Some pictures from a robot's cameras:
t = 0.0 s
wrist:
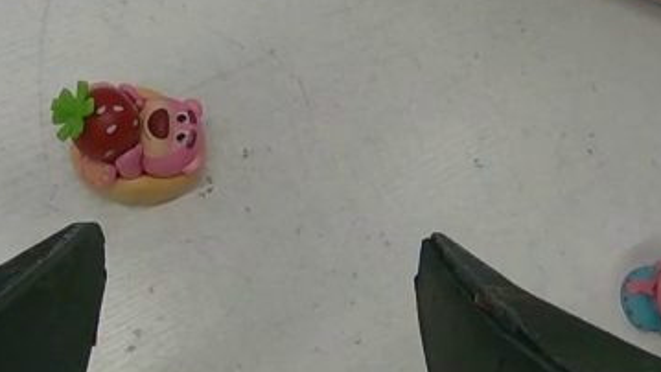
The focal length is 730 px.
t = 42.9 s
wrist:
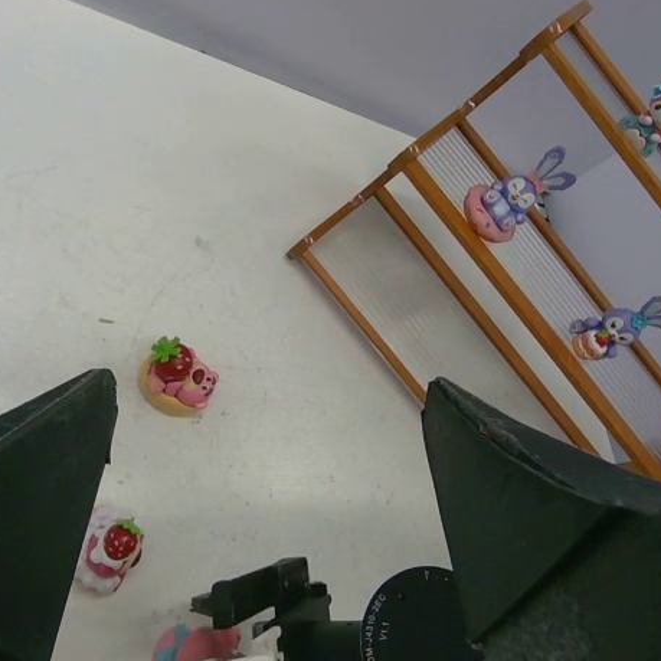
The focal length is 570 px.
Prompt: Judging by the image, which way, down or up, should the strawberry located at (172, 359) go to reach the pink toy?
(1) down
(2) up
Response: (1) down

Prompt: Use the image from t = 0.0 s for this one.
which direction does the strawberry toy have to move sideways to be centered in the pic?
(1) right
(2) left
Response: (1) right

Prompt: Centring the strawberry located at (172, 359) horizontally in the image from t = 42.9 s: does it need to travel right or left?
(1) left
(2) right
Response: (2) right

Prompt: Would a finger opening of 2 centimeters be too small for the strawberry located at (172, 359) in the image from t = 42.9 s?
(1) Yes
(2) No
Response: (1) Yes

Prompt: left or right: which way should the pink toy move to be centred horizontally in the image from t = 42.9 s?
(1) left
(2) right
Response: (2) right

